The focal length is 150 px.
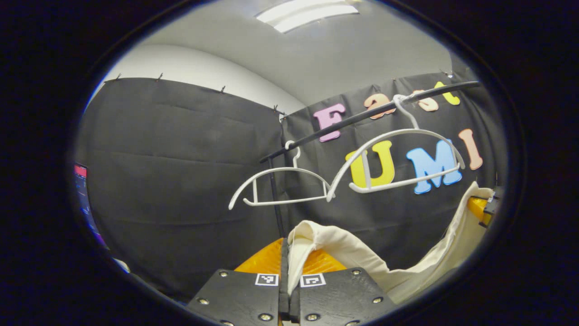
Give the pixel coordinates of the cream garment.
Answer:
(344, 254)

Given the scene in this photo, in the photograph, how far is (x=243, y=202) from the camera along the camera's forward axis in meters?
0.816

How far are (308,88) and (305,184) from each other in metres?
2.493

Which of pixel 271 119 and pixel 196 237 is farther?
pixel 271 119

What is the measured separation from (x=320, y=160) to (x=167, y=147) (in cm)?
103.7

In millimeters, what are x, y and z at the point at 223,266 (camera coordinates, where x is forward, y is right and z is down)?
(548, -369, 640)

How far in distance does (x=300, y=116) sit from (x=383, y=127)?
0.790 metres

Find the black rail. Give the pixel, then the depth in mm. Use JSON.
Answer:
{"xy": [362, 115], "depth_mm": 279}

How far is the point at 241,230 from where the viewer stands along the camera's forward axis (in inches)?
28.67

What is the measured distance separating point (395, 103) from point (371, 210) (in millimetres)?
702

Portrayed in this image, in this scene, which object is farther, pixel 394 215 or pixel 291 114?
pixel 291 114

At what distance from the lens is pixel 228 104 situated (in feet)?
3.437

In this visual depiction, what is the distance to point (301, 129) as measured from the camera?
1.277 meters

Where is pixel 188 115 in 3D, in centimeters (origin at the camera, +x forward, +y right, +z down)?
(74.4, -67.6, -37.8)

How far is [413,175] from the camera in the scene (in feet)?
1.997

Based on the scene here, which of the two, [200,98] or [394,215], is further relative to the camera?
[200,98]

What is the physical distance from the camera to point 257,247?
0.739 metres

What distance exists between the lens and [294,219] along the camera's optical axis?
0.924m

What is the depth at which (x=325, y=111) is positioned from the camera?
1.165 m
